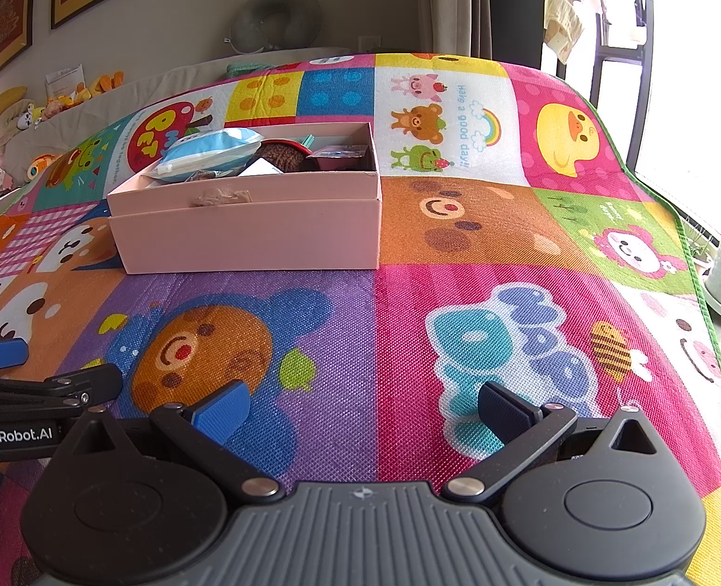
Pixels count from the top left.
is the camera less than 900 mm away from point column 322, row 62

Yes

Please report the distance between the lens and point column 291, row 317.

The camera is 201 mm from point column 291, row 317.

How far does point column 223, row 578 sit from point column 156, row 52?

Somewhere around 1635 mm.

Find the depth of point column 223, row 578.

Somewhere near 33 mm.

